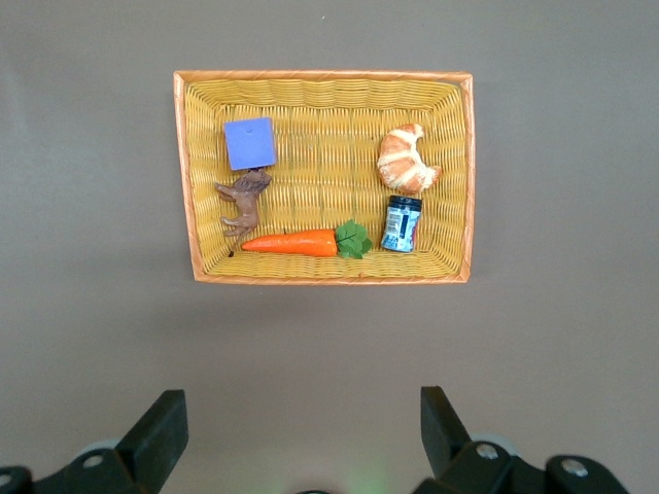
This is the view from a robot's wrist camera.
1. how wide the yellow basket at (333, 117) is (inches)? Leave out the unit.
15.7
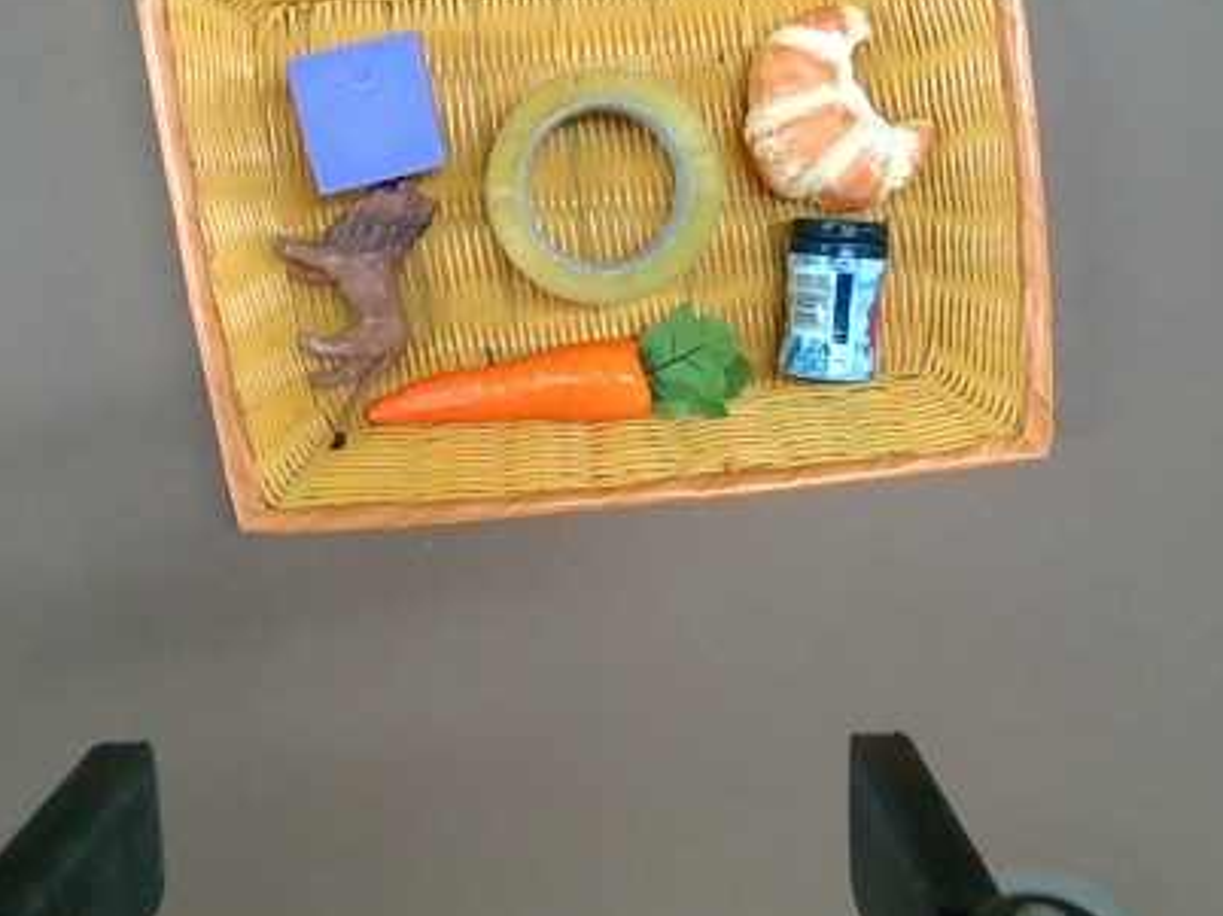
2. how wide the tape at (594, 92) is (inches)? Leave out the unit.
4.6
